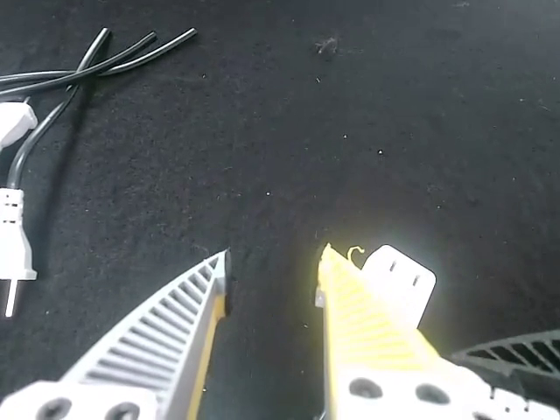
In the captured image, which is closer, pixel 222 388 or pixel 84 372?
pixel 84 372

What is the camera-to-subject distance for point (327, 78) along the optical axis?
0.844 ft

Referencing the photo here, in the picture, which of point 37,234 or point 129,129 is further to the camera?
point 129,129

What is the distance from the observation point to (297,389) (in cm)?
17.0

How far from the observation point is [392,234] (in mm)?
212

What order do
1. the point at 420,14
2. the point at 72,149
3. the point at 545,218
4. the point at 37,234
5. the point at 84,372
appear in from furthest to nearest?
the point at 420,14, the point at 545,218, the point at 72,149, the point at 37,234, the point at 84,372

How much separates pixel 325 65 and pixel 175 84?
9.9cm

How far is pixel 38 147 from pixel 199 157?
0.080 meters

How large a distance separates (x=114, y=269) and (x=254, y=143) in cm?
9.9

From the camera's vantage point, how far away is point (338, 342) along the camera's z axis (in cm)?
8.6

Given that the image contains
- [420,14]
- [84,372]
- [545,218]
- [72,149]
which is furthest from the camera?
[420,14]

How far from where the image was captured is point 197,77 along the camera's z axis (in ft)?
0.789

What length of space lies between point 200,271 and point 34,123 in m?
0.149

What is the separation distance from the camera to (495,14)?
32.0 centimetres

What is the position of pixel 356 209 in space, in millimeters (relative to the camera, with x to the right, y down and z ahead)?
(47, 3, 215)

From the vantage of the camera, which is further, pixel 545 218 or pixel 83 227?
pixel 545 218

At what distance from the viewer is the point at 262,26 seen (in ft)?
0.889

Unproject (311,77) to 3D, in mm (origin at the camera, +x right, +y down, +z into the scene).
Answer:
(27, -81, 256)

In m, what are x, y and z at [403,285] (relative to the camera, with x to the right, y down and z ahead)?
(0.060, 0.037, 0.179)

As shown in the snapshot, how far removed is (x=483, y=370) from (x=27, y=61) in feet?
0.849

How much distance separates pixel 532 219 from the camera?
23.1 centimetres

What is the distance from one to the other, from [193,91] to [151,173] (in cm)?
6.1

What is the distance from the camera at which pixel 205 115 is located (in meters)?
0.228
